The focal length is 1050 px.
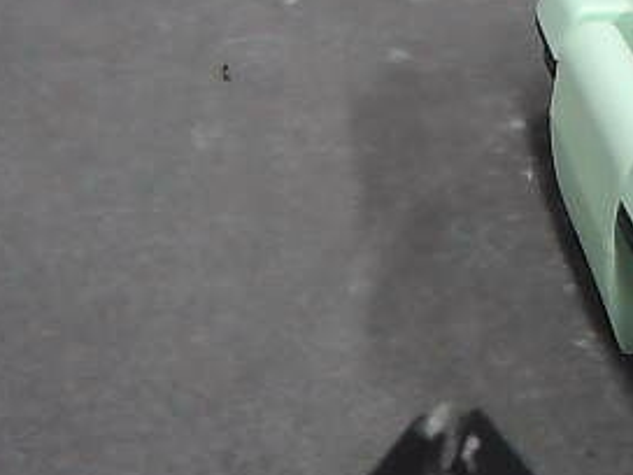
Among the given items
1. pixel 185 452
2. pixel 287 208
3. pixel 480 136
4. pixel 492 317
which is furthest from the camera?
pixel 480 136

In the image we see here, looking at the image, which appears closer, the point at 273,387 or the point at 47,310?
the point at 273,387

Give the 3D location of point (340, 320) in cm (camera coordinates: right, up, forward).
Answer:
(0.7, -2.5, 32.1)

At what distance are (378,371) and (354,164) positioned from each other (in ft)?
0.373

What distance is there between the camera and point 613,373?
29.4cm

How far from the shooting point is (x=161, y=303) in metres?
0.331

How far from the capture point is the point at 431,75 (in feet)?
1.483

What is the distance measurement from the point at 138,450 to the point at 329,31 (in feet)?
0.863

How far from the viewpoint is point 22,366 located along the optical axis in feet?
1.022

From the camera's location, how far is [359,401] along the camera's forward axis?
0.293 m

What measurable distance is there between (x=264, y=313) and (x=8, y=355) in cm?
7.2

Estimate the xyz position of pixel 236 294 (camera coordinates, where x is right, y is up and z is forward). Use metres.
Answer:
(-0.024, -0.018, 0.334)

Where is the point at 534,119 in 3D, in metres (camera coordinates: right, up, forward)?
(0.087, 0.047, 0.415)

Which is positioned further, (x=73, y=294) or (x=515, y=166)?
(x=515, y=166)

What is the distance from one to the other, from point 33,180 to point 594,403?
217mm

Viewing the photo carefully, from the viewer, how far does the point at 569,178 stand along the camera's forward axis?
0.331 m

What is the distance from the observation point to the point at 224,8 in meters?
0.516

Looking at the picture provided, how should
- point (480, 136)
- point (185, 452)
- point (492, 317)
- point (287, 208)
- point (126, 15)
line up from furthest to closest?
point (126, 15), point (480, 136), point (287, 208), point (492, 317), point (185, 452)

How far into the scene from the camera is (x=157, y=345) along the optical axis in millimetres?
316

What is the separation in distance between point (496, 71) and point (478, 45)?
0.028 meters

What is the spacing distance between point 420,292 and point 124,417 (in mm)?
95

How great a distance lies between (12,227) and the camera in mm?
370

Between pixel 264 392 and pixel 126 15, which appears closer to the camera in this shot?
pixel 264 392
